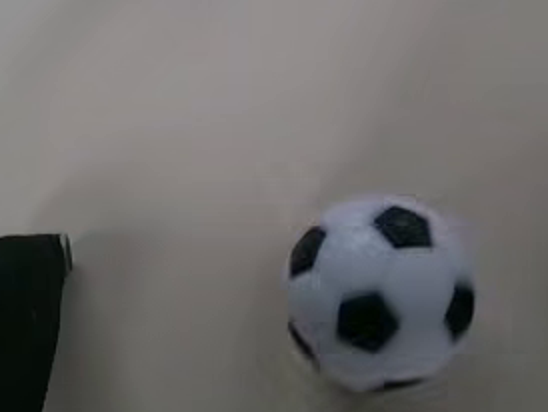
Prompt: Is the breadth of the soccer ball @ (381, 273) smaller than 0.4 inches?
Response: no

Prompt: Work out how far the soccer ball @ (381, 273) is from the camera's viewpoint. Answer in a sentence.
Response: The camera is separated from the soccer ball @ (381, 273) by 85 millimetres.

